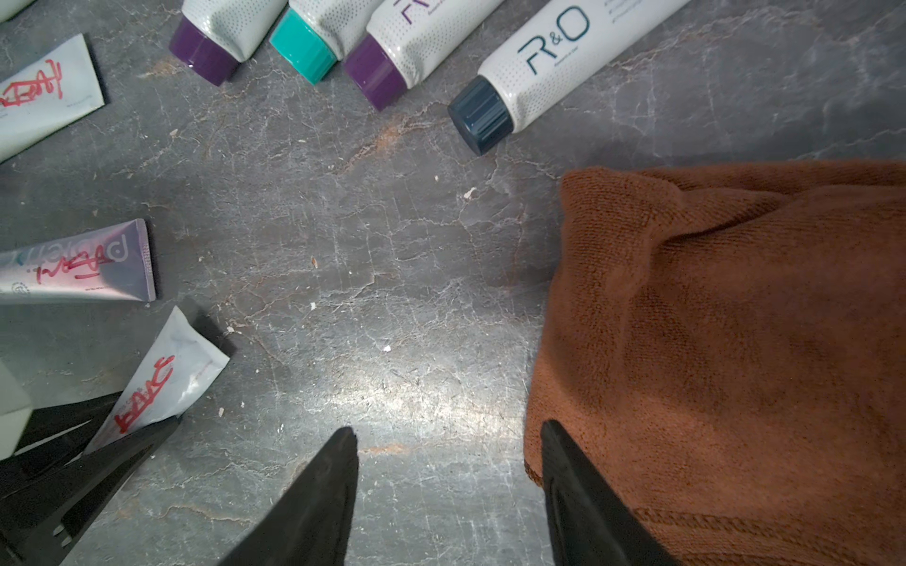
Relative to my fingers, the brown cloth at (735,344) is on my right.
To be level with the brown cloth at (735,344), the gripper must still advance 4.0 cm.
